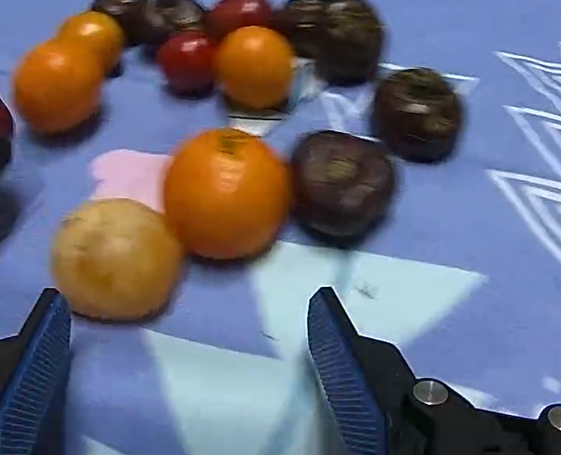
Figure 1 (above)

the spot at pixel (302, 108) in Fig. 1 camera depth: 8.7 inches
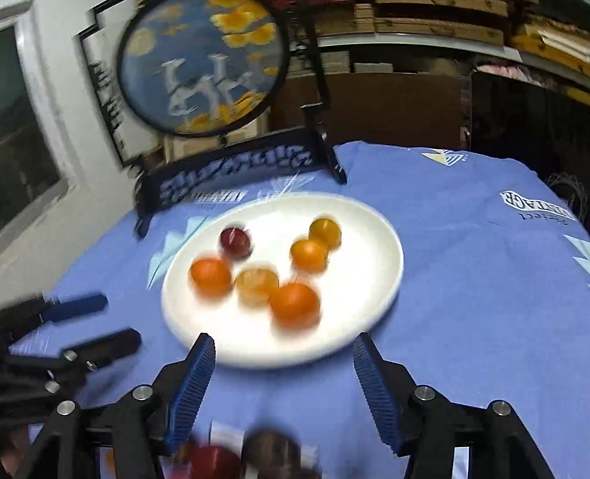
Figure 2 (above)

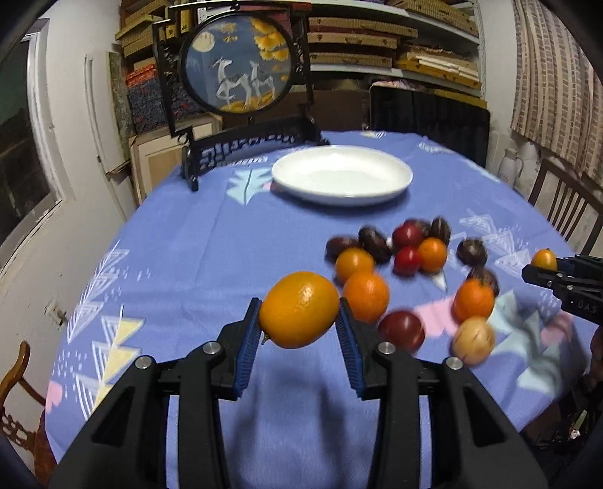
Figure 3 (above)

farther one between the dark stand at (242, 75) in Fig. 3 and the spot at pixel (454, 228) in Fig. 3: The dark stand at (242, 75) in Fig. 3
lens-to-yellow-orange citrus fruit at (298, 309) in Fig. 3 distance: 3.9 inches
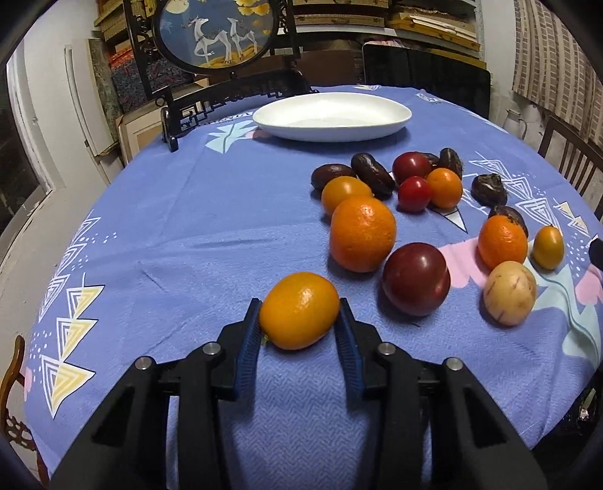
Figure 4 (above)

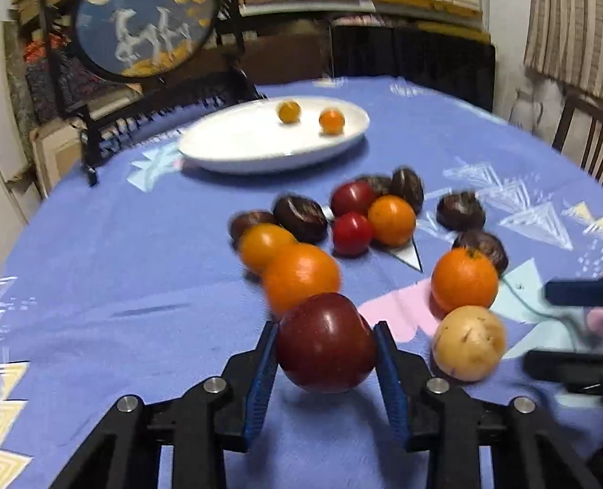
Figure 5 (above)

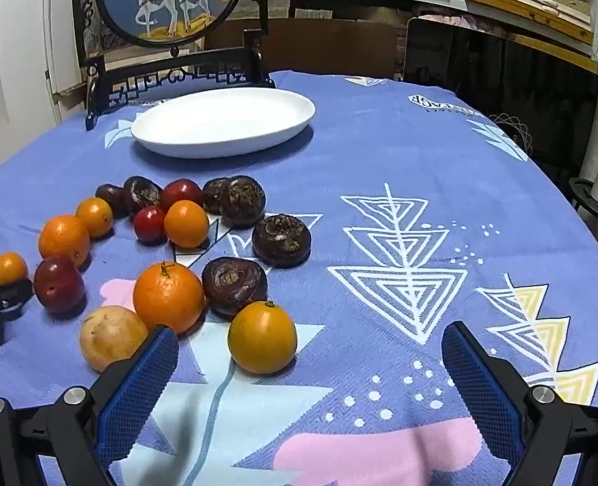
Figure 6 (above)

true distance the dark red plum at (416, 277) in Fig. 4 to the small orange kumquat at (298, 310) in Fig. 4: 2.3 inches
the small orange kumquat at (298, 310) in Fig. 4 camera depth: 3.9 inches
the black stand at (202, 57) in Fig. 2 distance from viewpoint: 15.3 inches
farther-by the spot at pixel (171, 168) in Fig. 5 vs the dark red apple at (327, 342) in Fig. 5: 10.8 inches
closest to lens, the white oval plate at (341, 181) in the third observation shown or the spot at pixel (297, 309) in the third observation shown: The spot at pixel (297, 309) in the third observation shown
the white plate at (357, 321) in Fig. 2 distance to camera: 8.7 inches
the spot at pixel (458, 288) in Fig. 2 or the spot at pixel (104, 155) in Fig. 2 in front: The spot at pixel (458, 288) in Fig. 2
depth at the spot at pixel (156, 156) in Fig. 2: 56.5 inches
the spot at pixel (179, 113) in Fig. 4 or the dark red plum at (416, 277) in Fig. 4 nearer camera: The dark red plum at (416, 277) in Fig. 4
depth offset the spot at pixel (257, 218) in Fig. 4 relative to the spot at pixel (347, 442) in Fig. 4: 4.7 inches
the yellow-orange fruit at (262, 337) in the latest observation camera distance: 6.2 inches
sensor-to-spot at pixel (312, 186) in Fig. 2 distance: 19.6 inches
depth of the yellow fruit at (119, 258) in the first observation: 5.4 inches
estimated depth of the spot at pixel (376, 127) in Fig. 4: 9.4 inches
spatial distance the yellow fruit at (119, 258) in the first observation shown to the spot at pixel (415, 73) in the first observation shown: 5.7 inches
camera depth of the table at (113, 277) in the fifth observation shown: 8.7 inches
